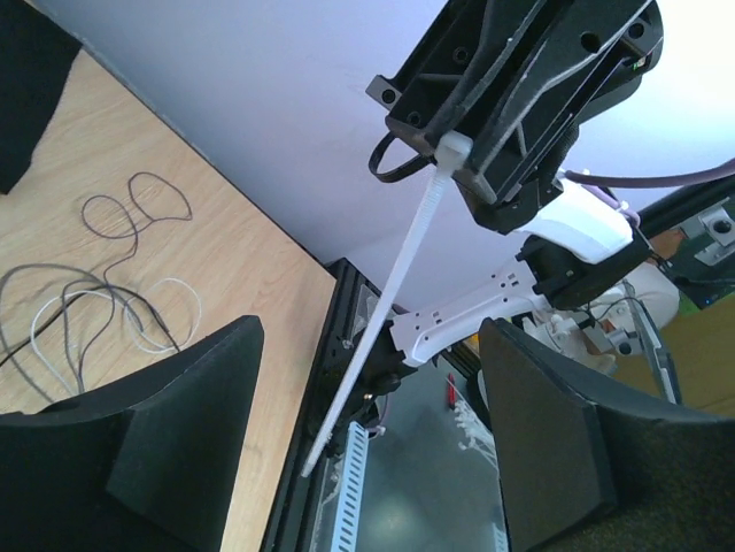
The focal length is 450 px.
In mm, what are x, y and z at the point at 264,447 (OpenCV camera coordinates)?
(-125, 207, 543)

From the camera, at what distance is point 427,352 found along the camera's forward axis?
22.94 inches

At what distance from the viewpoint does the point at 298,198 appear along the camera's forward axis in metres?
0.857

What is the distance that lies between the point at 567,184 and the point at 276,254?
1.665 ft

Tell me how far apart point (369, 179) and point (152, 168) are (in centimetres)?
36.2

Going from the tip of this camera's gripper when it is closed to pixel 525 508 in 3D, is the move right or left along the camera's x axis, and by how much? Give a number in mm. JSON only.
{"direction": "right", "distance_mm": 43}

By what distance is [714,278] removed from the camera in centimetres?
73.0

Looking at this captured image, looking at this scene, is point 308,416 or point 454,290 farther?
point 454,290

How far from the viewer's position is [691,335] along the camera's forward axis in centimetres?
328.7

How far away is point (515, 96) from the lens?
135 mm

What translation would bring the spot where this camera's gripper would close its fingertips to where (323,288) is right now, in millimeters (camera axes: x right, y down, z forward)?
(-76, 2, 675)

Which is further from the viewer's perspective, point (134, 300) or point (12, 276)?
point (134, 300)

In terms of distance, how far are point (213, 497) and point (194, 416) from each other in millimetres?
25

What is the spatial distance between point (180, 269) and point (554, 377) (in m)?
0.578

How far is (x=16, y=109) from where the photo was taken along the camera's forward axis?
51.5 centimetres

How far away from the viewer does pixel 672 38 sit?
2.106 feet

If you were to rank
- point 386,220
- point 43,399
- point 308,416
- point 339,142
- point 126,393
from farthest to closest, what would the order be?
point 386,220 > point 339,142 > point 308,416 > point 43,399 > point 126,393

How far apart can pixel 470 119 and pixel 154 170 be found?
2.086ft

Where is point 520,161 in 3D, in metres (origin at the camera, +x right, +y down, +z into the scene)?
(0.066, -0.050, 0.193)

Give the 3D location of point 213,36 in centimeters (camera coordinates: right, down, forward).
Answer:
(-24.7, -38.3, 71.1)

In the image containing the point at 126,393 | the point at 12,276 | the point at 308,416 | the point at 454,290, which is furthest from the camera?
the point at 454,290

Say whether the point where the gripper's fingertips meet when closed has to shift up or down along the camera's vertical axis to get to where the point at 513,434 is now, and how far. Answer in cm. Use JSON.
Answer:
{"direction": "down", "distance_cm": 2.1}

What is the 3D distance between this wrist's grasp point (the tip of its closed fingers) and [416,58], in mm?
128

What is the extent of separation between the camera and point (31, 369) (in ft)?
1.311

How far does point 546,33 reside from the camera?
0.155m

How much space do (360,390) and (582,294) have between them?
1.043 feet

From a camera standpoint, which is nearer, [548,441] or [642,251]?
[548,441]
